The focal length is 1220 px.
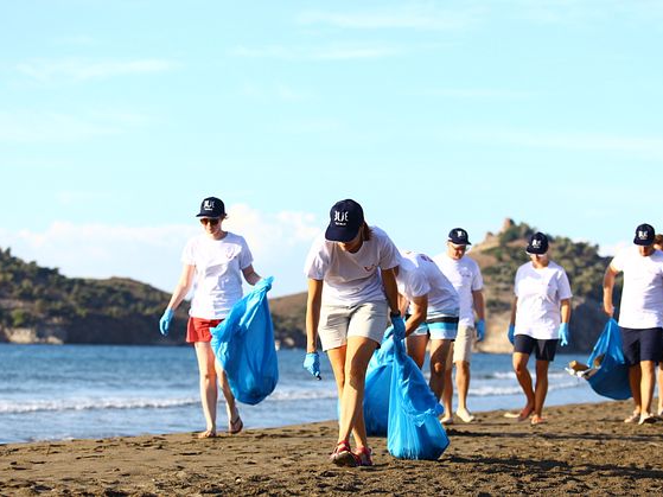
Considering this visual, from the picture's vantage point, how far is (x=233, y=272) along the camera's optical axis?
9.93 m

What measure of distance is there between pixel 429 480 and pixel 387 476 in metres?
0.27

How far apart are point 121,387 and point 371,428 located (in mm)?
22100

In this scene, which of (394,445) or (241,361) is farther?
(241,361)

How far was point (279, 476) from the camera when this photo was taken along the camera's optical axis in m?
7.40

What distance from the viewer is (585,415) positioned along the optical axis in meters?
14.3

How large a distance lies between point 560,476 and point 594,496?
774 millimetres

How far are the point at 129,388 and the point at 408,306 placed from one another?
21.2 m

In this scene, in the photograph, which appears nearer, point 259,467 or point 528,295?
point 259,467

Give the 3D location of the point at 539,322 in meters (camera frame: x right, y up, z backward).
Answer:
(2.02, -0.72, -11.83)

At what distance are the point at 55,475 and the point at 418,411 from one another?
2.35 meters

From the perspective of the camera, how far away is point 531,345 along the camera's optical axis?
39.1ft

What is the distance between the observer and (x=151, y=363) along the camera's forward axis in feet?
185

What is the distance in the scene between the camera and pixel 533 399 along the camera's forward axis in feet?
41.3

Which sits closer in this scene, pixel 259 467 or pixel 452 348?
pixel 259 467

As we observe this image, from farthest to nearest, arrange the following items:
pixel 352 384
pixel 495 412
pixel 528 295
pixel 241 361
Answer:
pixel 495 412, pixel 528 295, pixel 241 361, pixel 352 384

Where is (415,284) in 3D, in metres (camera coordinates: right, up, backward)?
(0.58, -0.24, -8.35)

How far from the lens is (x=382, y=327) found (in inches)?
299

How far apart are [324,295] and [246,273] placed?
8.06ft

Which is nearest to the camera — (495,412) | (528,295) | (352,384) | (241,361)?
(352,384)

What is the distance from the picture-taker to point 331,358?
7.73 meters

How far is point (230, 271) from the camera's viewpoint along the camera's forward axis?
32.5ft

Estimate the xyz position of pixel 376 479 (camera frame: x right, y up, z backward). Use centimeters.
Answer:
(27, -137, -719)
